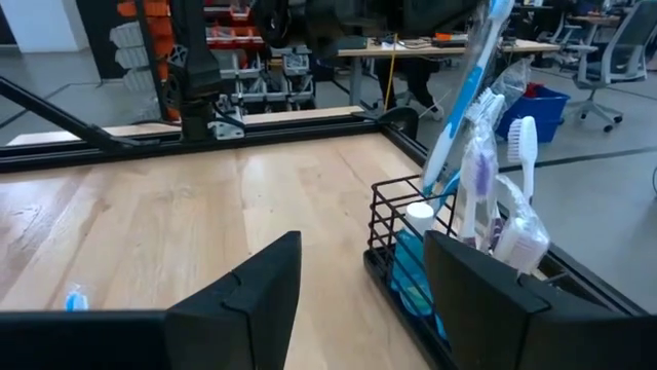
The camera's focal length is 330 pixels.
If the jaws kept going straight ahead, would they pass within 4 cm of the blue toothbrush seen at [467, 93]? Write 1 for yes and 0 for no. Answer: 0
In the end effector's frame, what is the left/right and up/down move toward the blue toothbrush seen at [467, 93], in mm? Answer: 86 mm to the right / 36 mm up.
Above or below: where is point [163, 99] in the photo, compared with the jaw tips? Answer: Above.
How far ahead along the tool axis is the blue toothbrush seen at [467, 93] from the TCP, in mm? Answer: Approximately 145 mm.
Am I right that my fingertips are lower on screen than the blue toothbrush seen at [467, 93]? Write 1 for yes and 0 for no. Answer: 1.
